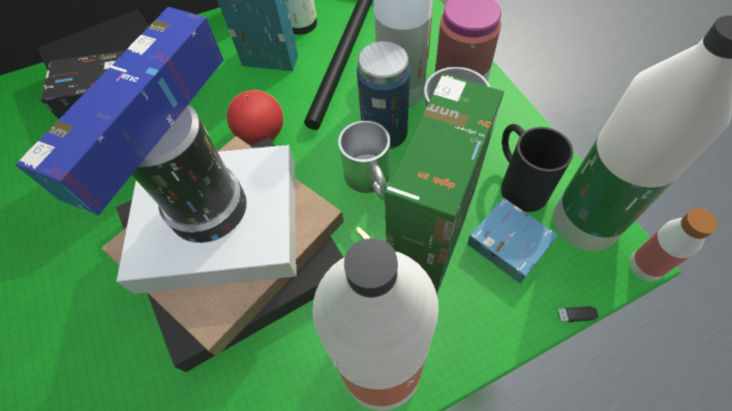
The distance from the camera to the mug seen at 363,148 is 65.6 cm.
The distance from the mug seen at 363,148 to the jar seen at 468,33 is 20.8 cm.
Seen from the camera, pixel 227,155 lies at a depth of 55.8 cm.
From the viewpoint, the jar seen at 468,33 is farther than the bottle seen at 376,322 by approximately 31.2 cm.
The distance separating the bottle seen at 376,322 and the box seen at 440,174 is roughly 16.3 cm.
In terms of distance to the camera, between pixel 643,222 and the box seen at 440,174 the larger belongs to pixel 643,222.
